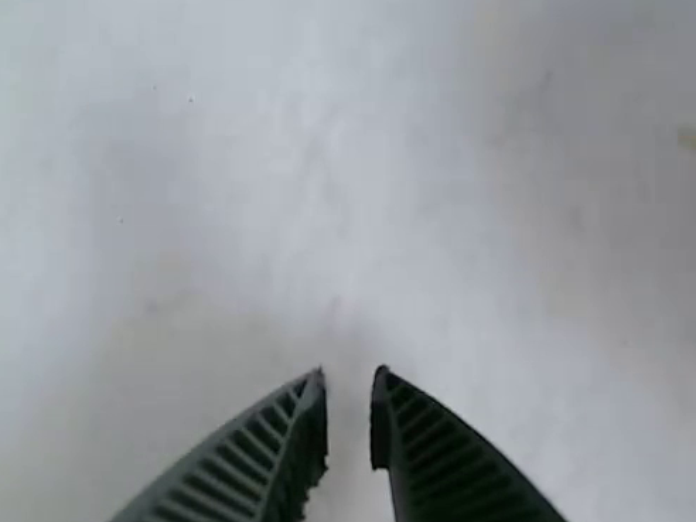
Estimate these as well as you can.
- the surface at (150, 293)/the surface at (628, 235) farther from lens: surface at (150, 293)
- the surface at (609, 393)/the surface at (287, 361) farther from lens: surface at (287, 361)
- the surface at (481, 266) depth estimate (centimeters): 16
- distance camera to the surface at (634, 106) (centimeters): 15
